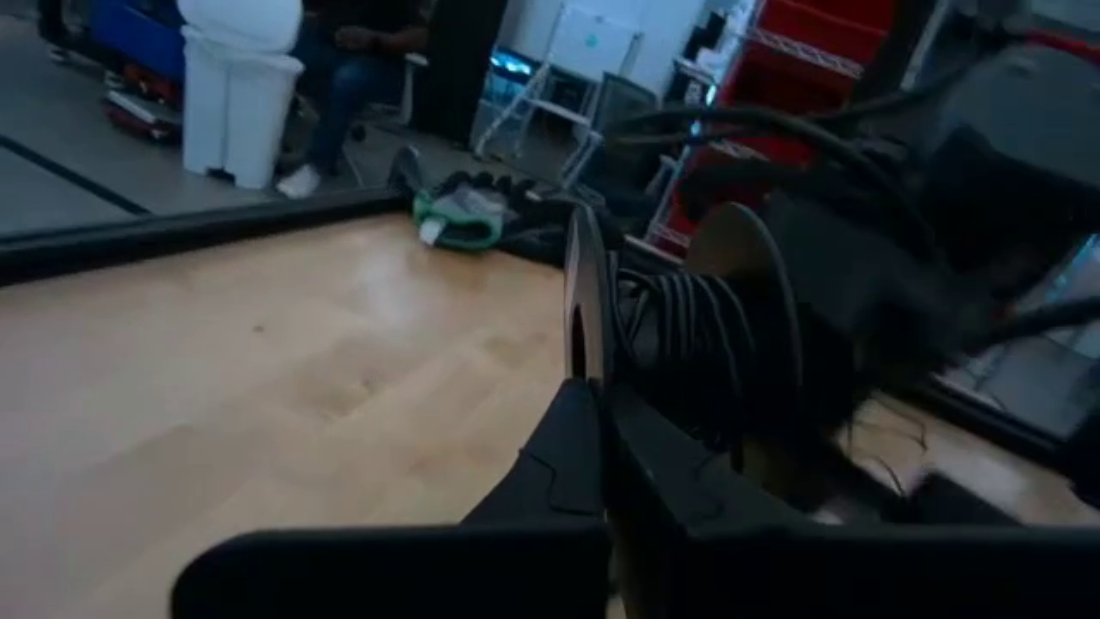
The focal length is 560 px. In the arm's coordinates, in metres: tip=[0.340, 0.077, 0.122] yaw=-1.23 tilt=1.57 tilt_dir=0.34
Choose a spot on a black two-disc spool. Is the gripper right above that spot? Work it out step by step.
Black two-disc spool: pixel (586, 267)
Where the gripper would land: (604, 410)
Offset right in the picture: about -0.011 m
Offset up in the picture: about 0.029 m
Picture right, in the arm's axes = (cos(yaw), sin(yaw)) = (cos(-1.23), sin(-1.23)) = (0.334, -0.942)
Picture up, in the arm's axes = (-sin(yaw), cos(yaw)) = (0.942, 0.334)
Move = offset right * picture right + offset up * picture up = -0.011 * (0.334, -0.942) + 0.029 * (0.942, 0.334) = (0.024, 0.020) m
Target = tip + move = (0.340, 0.077) + (0.024, 0.020) = (0.364, 0.097) m
Distance to move = sqrt(0.024^2 + 0.020^2) = 0.031 m
Lined up (within 0.02 m)? 0.031 >= 0.02, so no
